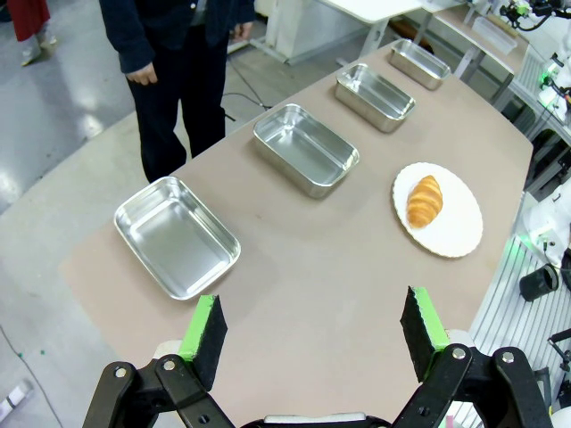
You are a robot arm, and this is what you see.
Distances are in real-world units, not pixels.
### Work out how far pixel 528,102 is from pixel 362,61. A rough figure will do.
4 ft

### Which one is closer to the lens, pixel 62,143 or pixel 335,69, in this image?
pixel 62,143

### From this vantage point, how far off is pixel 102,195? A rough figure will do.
5 ft

